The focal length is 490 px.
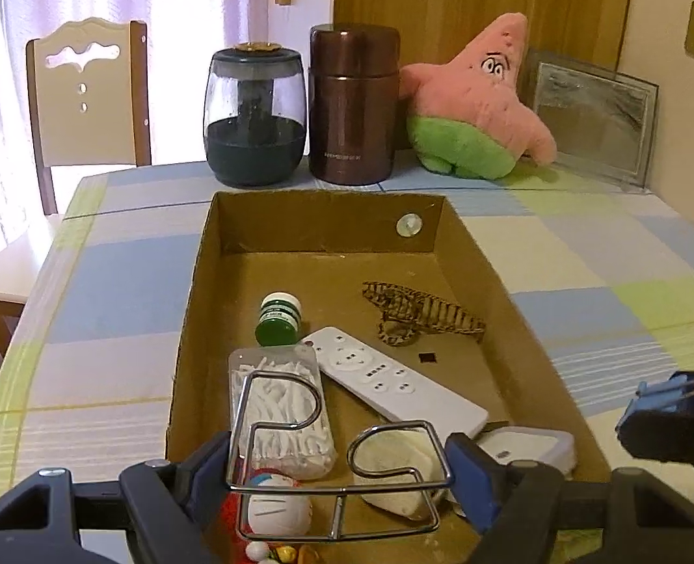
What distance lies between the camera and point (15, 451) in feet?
0.828

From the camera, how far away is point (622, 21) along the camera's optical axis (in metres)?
0.647

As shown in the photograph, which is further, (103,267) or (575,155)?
(575,155)

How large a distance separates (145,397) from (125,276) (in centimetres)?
15.2

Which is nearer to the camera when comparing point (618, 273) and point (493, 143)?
point (618, 273)

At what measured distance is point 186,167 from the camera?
0.614 metres

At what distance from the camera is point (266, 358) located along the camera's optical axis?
30.4 centimetres

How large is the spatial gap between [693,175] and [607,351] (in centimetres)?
44.0

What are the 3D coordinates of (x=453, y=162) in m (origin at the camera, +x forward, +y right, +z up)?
(0.618, 0.139, 0.159)

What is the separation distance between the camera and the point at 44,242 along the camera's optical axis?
1.089 m

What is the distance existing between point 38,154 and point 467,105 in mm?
1168

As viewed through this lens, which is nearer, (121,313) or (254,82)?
(121,313)

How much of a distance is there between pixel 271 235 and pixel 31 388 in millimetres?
250

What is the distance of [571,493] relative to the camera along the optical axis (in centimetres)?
8.4

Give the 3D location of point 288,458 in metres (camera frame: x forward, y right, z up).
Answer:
(0.248, -0.032, -0.094)

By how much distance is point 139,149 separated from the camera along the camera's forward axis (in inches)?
43.10

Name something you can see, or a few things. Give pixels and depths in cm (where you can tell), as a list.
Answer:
- open cardboard box (520, 330): 30.8 cm
- counter (650, 274): 47.4 cm
- bent chrome wire rack (337, 483)

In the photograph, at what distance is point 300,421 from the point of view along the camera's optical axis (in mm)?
272
